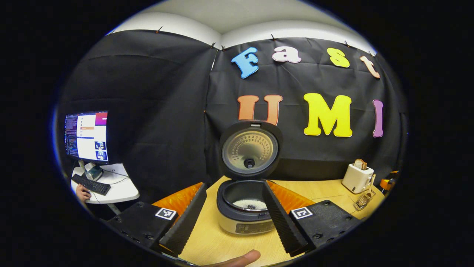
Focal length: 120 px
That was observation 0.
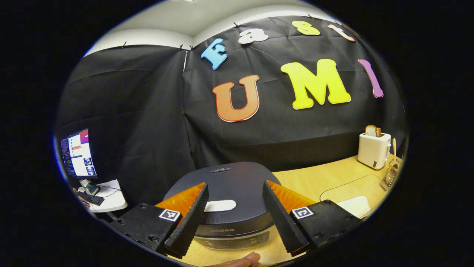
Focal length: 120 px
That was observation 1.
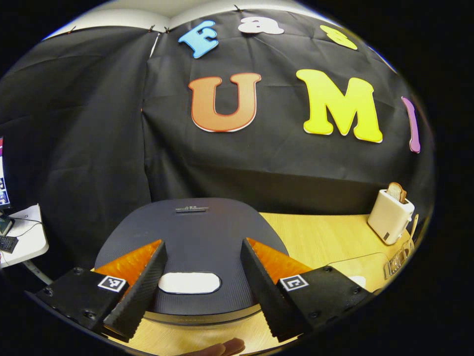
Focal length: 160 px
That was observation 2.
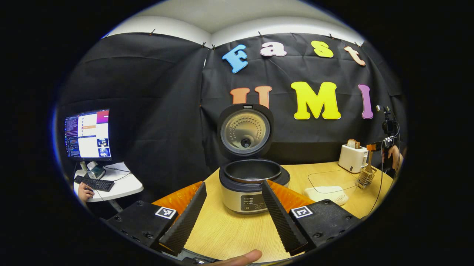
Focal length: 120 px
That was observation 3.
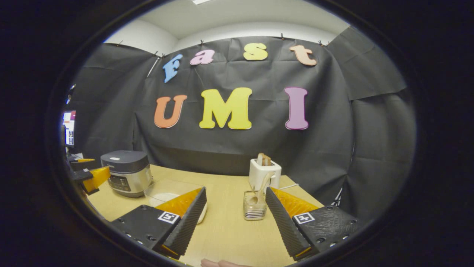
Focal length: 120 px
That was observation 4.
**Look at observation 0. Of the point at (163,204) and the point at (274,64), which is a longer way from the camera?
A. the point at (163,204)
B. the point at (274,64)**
B. the point at (274,64)

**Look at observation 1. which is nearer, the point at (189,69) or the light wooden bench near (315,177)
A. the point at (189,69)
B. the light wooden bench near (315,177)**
B. the light wooden bench near (315,177)

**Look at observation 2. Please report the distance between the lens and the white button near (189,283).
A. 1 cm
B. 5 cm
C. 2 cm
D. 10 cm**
D. 10 cm

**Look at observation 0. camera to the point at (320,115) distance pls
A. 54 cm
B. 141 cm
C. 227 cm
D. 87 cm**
A. 54 cm

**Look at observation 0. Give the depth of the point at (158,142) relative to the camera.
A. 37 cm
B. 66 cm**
B. 66 cm

